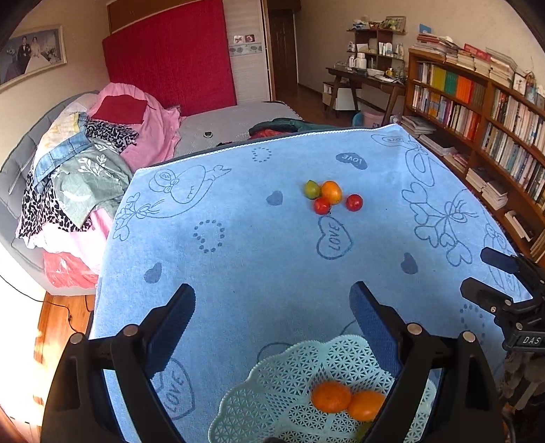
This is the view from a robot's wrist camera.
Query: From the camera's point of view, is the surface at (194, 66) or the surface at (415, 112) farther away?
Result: surface at (194, 66)
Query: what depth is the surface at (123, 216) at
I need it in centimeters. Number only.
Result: 36.7
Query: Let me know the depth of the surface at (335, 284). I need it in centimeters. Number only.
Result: 26.4
